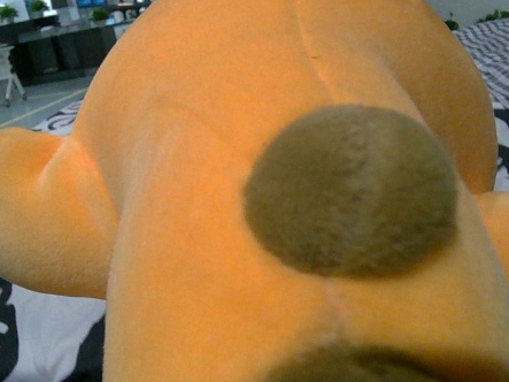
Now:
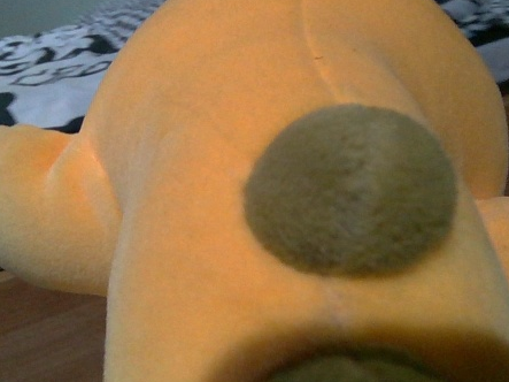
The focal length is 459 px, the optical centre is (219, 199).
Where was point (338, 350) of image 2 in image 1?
on the gripper
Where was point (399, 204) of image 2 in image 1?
on the gripper
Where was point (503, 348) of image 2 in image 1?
on the gripper
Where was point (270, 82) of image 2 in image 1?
moved
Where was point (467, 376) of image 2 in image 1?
on the gripper
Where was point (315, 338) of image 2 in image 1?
moved
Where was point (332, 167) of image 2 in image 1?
moved
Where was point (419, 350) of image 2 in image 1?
on the gripper
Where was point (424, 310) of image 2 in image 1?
moved
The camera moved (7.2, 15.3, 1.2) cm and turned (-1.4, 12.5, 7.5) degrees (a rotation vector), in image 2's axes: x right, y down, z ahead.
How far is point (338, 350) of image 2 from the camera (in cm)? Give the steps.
Same point in image 1: it moves with the camera, so can't triangulate
Depth by eye ≈ 7.2 cm
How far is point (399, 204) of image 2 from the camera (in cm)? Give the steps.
Same point in image 1: it moves with the camera, so can't triangulate
Depth by eye ≈ 7.4 cm
